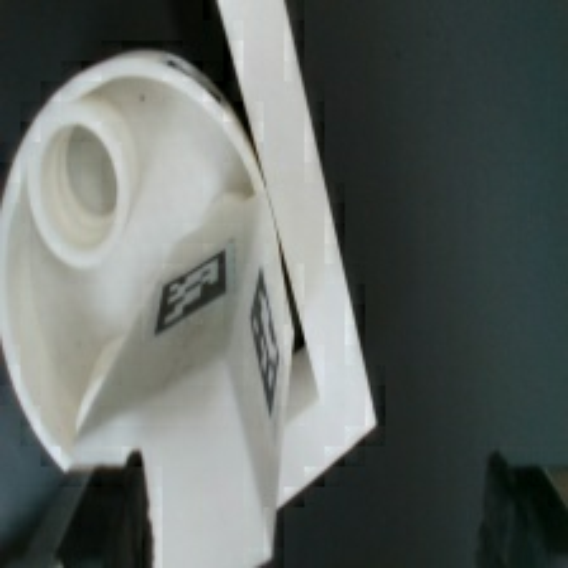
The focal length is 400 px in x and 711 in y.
shallower of the point at column 346, row 148 and the point at column 224, row 450 ... The point at column 224, row 450.
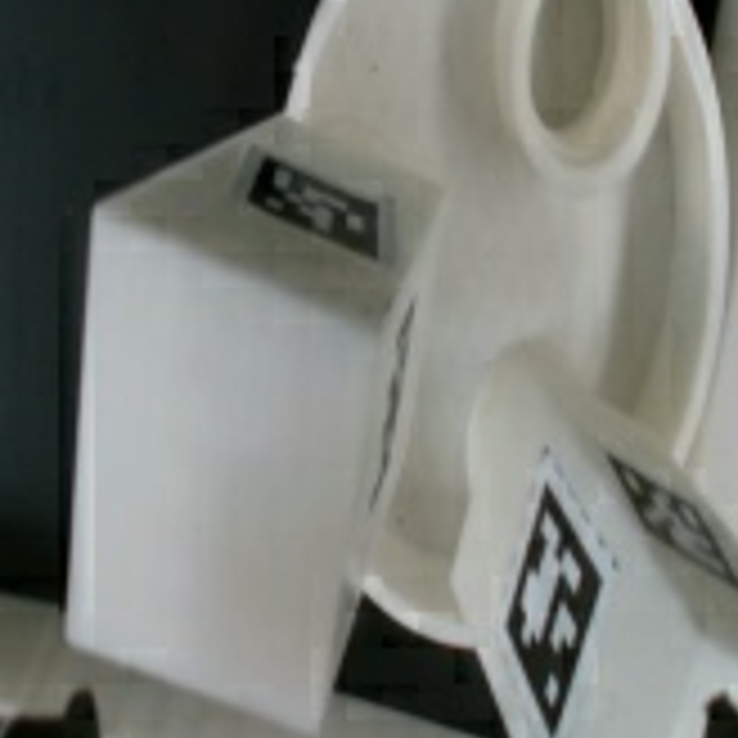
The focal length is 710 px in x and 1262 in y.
shallower of the point at column 101, row 263 and the point at column 420, row 87 ... The point at column 101, row 263.
